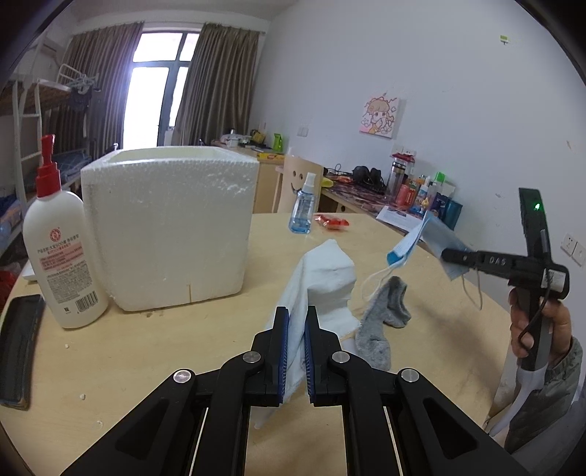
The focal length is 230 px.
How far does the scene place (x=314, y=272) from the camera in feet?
0.42

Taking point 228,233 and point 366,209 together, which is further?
point 366,209

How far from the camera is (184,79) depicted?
2.34m

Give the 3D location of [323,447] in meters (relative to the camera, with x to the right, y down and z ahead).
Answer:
(0.023, 0.154, 0.131)

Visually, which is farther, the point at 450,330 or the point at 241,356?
the point at 450,330

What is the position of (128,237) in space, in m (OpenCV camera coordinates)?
(-0.150, -0.016, 0.164)

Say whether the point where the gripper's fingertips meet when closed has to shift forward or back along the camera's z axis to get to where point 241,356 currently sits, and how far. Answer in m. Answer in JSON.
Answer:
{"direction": "back", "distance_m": 0.053}

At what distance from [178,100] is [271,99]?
1.52 meters

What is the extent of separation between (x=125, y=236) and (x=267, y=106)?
308.6 centimetres

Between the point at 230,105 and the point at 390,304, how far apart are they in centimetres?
366.3

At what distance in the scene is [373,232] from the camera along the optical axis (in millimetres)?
597

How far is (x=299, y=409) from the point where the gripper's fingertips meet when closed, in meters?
0.10

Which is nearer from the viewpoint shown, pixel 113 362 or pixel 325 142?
pixel 113 362

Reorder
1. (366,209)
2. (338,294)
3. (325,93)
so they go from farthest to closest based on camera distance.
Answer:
(325,93) > (366,209) > (338,294)

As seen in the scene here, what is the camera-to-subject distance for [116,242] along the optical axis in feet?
0.52

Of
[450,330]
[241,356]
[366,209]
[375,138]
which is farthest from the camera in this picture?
[375,138]

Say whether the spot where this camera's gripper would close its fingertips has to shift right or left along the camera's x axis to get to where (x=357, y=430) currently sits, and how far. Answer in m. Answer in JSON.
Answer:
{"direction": "right", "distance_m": 0.017}

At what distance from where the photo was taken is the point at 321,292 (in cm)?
12.4

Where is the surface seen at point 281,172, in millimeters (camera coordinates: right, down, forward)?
(-78, -494, 1286)

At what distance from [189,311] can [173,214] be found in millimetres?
114

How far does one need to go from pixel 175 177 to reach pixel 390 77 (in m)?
1.65

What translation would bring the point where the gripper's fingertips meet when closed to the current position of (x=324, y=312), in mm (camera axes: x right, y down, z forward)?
(19, 0, 3)

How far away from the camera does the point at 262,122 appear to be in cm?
268.2

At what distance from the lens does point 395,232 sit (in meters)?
0.65

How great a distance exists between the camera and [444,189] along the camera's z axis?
97.5 centimetres

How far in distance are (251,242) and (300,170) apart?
766 millimetres

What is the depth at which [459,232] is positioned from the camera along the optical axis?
0.95 m
